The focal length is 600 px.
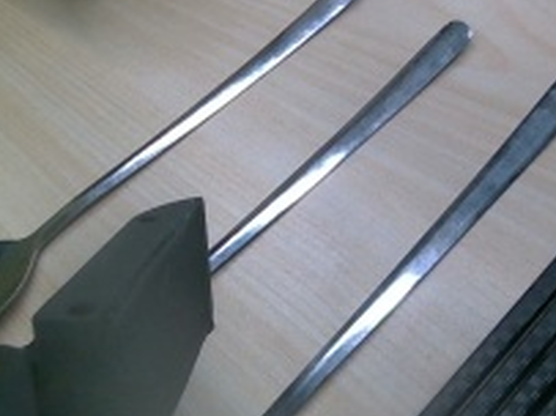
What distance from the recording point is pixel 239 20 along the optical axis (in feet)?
0.69

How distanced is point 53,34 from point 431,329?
0.571 ft

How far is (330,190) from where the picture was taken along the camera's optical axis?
0.16m

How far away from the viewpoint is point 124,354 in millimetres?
72

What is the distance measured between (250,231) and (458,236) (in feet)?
0.18

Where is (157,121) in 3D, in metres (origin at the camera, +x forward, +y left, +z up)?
(0.193, 0.037, 0.027)

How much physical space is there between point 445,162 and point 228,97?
72mm

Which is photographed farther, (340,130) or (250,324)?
(340,130)

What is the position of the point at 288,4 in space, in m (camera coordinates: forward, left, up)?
(0.208, -0.004, 0.071)

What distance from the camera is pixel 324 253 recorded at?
0.506ft

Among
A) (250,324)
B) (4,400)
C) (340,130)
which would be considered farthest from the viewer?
(340,130)

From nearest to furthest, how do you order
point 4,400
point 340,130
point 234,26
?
point 4,400 < point 340,130 < point 234,26

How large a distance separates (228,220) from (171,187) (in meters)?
0.02

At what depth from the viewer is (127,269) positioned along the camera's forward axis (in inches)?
3.11

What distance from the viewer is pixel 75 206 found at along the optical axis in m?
0.18

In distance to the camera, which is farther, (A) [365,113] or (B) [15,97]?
(B) [15,97]

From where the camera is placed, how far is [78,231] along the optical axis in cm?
17.7

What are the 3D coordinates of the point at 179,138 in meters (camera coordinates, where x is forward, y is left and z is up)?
(0.187, 0.029, 0.021)

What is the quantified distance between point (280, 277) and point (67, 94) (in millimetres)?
105

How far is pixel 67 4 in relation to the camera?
236 mm

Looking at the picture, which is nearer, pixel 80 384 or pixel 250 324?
pixel 80 384

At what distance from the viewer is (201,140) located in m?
0.18

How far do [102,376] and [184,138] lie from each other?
0.406 feet
